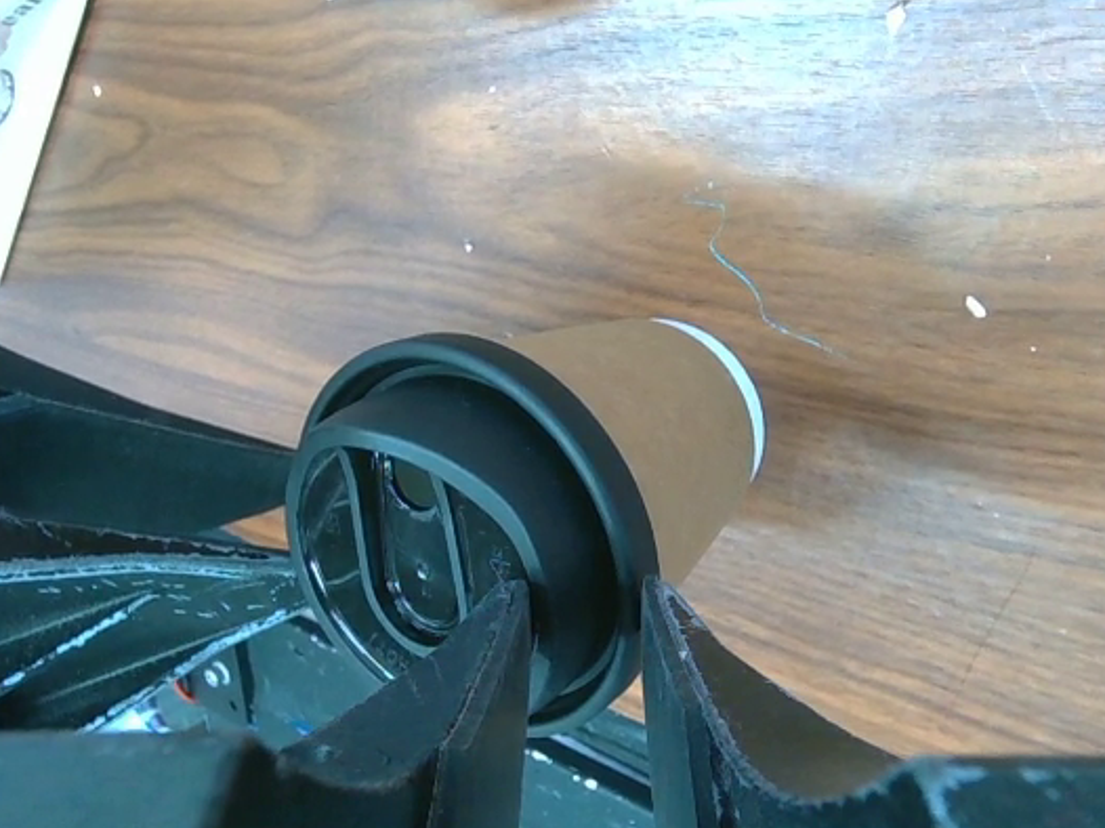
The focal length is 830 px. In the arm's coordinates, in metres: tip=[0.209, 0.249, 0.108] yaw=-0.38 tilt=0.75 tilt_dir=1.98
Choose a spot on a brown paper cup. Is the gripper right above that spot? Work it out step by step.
Brown paper cup: pixel (664, 385)
Spot straight below the gripper: (586, 598)
Offset right in the picture ≈ -0.011 m (as if seen from straight overhead; perspective puts the point's pixel right of the landing spot)
Offset up in the picture ≈ 0.028 m
Picture right, in the arm's axes = (cos(yaw), sin(yaw)) = (cos(-0.38), sin(-0.38)) = (0.929, -0.371)
Picture up, in the arm's axes = (-sin(yaw), cos(yaw)) = (0.371, 0.929)
Move = offset right · picture right + offset up · picture up = -0.011 · (0.929, -0.371) + 0.028 · (0.371, 0.929) = (0.000, 0.030) m
New position = tip + move = (0.209, 0.249) + (0.000, 0.030) = (0.209, 0.279) m
Distance to move = √(0.000² + 0.030²) = 0.030 m
Lined up (within 0.02 m)? 0.030 ≥ 0.02, so no
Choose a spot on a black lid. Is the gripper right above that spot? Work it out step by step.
Black lid: pixel (454, 473)
Spot straight below the gripper: (586, 598)
Offset right in the picture ≈ -0.019 m
Offset up in the picture ≈ 0.024 m
Picture right, in the arm's axes = (cos(yaw), sin(yaw)) = (cos(-0.38), sin(-0.38)) = (0.929, -0.371)
Picture up, in the arm's axes = (-sin(yaw), cos(yaw)) = (0.371, 0.929)
Move = offset right · picture right + offset up · picture up = -0.019 · (0.929, -0.371) + 0.024 · (0.371, 0.929) = (-0.009, 0.029) m
New position = tip + move = (0.209, 0.249) + (-0.009, 0.029) = (0.200, 0.278) m
Distance to move = √((-0.009)² + 0.029²) = 0.030 m
Lined up (within 0.02 m)? 0.030 ≥ 0.02, so no
